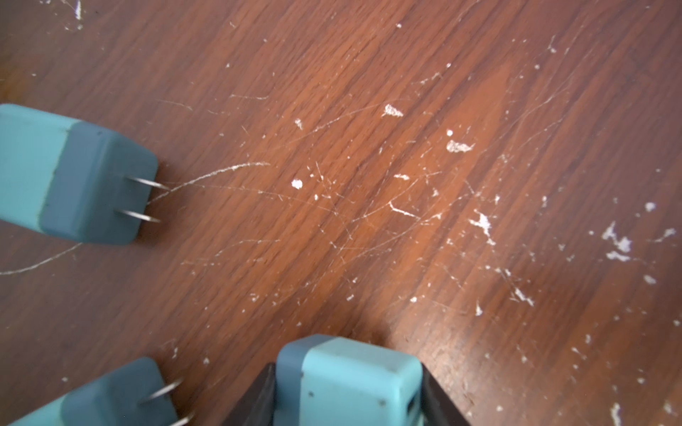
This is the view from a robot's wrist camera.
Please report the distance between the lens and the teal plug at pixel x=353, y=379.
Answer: 6.5 centimeters.
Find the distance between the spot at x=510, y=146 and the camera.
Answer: 11.7 centimeters.
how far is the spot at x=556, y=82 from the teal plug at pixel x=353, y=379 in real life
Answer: 16.0 centimeters.
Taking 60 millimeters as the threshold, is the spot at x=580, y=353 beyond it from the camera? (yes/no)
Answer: Yes.
